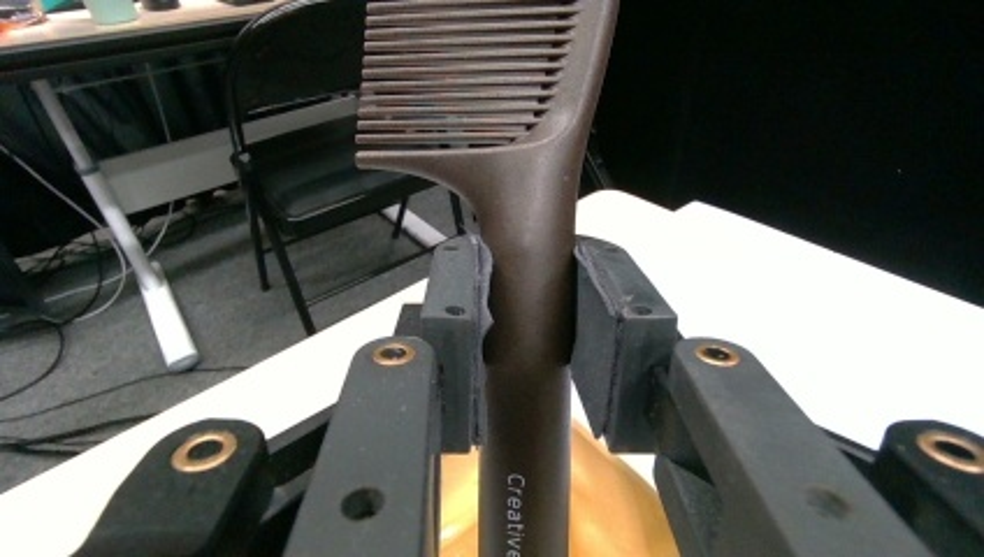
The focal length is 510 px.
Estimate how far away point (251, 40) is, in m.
0.732
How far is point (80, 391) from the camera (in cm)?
116.6
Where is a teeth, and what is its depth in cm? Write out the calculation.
Location: (465, 56)
Endpoints: (363, 74), (560, 74)
Size in the image = 560 - 363 = 197 px
Actual size ≈ 4.0 cm
Distance = focal length · actual size / size in the image = 510 · 4.0 / 197 = 10.4 cm
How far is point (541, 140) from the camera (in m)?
0.097
